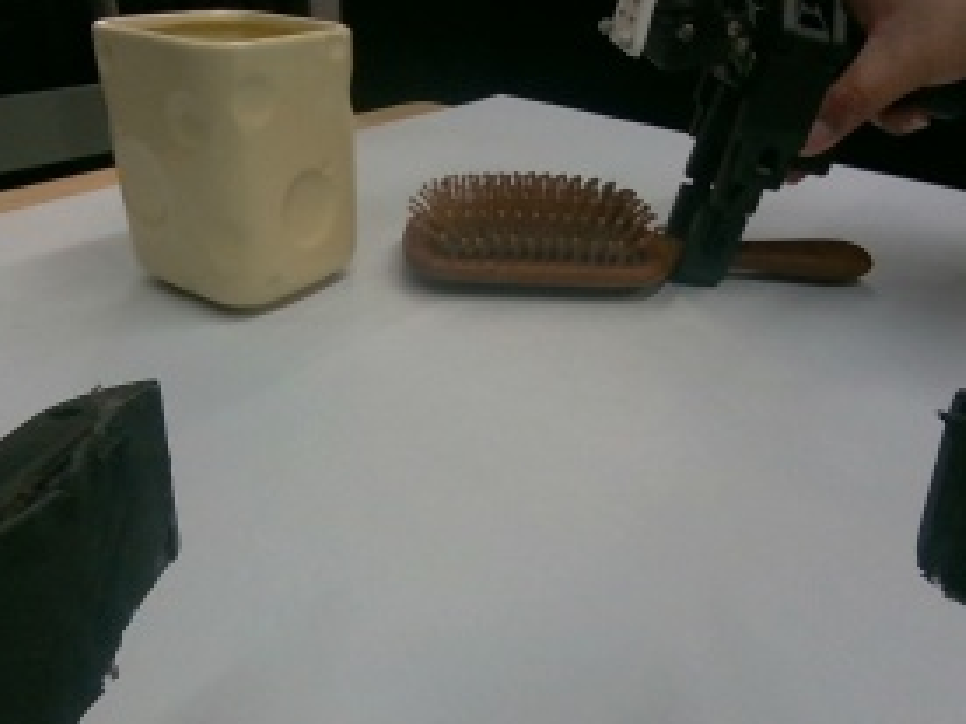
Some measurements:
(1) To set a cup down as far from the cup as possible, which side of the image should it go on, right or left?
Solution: right
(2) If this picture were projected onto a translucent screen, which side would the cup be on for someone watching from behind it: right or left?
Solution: right
